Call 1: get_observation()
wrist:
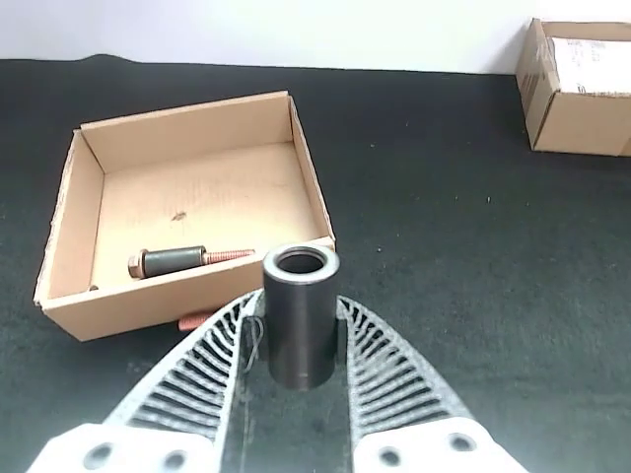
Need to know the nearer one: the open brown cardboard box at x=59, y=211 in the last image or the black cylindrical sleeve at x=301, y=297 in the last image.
the black cylindrical sleeve

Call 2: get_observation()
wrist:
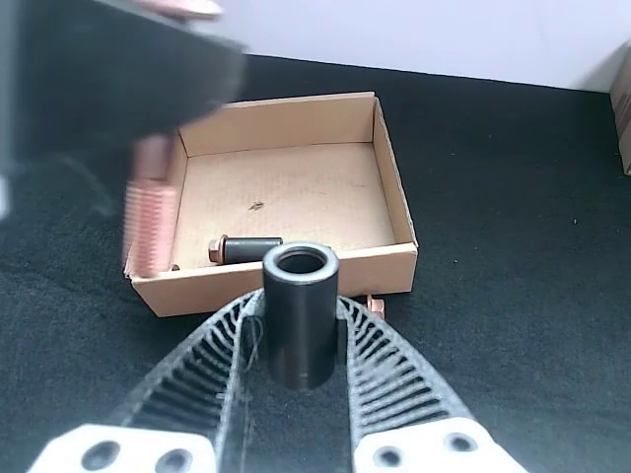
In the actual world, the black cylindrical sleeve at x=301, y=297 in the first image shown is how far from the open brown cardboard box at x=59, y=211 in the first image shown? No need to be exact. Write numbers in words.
twenty-two centimetres

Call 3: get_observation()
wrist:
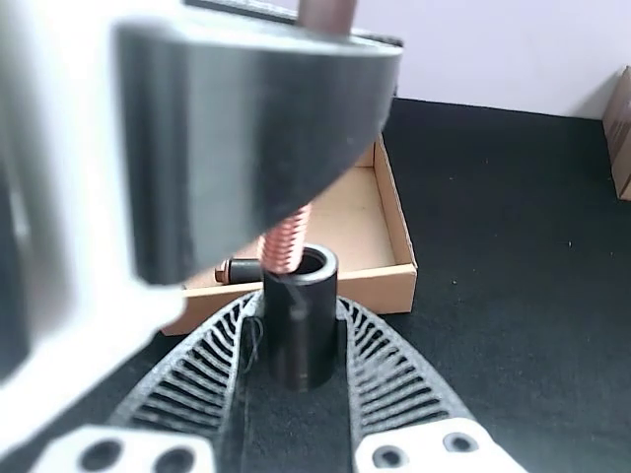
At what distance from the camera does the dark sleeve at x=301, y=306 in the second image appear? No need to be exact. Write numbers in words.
eleven centimetres

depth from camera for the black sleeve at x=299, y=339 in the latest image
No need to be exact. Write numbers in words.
eleven centimetres

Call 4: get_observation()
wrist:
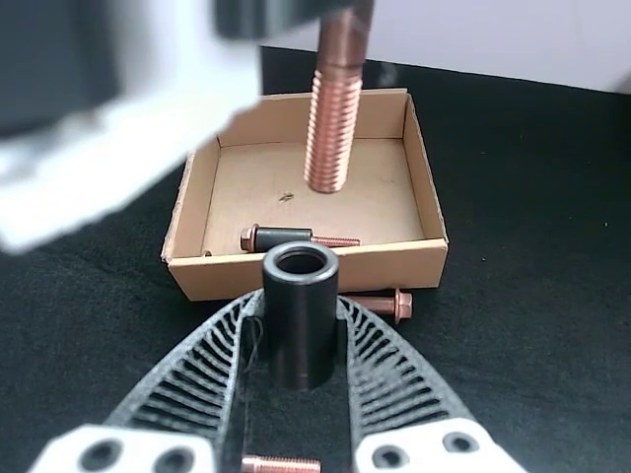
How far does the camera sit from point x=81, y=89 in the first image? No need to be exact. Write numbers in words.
forty-three centimetres

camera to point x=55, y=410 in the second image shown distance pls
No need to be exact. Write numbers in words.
twenty-four centimetres

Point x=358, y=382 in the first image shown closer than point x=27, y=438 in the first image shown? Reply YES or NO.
YES

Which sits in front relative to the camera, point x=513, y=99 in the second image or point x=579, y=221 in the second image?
point x=579, y=221 in the second image

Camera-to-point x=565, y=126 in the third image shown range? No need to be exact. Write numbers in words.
forty centimetres

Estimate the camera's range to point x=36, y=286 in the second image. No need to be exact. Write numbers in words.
twenty-nine centimetres

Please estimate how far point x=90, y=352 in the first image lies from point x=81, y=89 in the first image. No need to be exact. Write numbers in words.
twenty-nine centimetres

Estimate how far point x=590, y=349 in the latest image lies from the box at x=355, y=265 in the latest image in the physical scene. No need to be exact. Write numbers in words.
thirteen centimetres

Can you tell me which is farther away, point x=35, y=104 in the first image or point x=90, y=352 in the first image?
point x=35, y=104 in the first image

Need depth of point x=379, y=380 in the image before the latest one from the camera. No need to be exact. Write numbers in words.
nine centimetres

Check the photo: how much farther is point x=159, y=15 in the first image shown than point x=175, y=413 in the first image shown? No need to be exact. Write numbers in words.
thirty-two centimetres

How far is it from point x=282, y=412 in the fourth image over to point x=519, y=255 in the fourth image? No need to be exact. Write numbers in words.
eighteen centimetres

